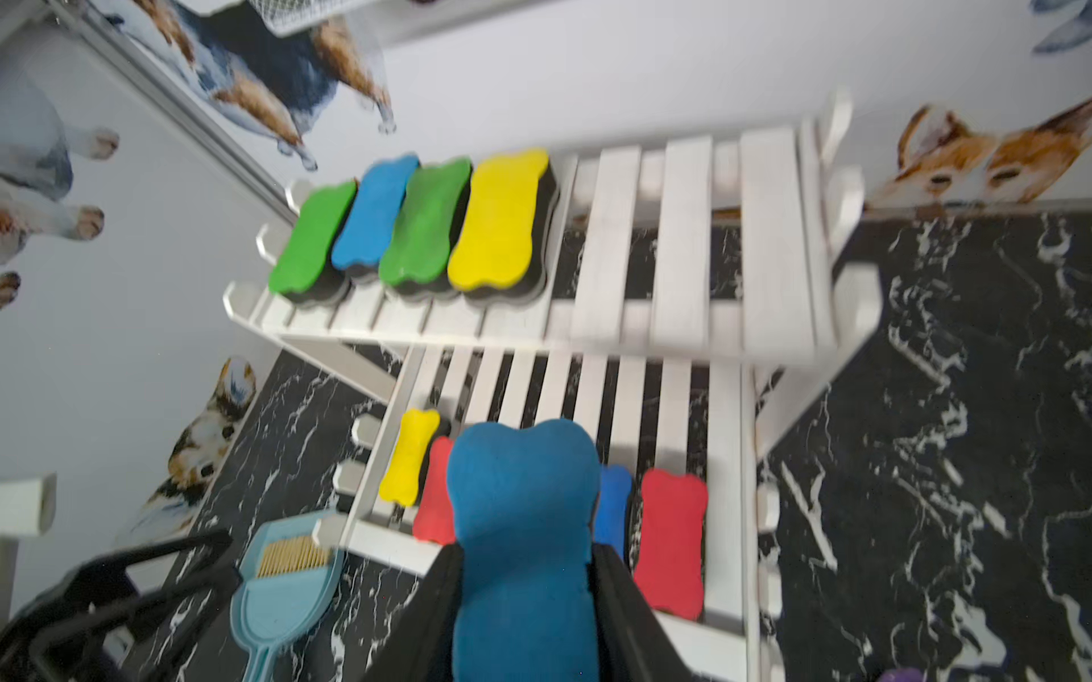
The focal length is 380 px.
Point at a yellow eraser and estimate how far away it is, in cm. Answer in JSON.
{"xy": [400, 486], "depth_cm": 29.5}
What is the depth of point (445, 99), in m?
0.460
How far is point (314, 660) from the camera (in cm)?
41.6
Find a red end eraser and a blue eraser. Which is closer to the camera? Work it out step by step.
Red end eraser: at (673, 495), depth ≈ 23.1 cm
Blue eraser: at (362, 242), depth ≈ 19.3 cm
Comparison: 19.3 < 23.1
Closer: blue eraser
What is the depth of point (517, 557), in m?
0.087
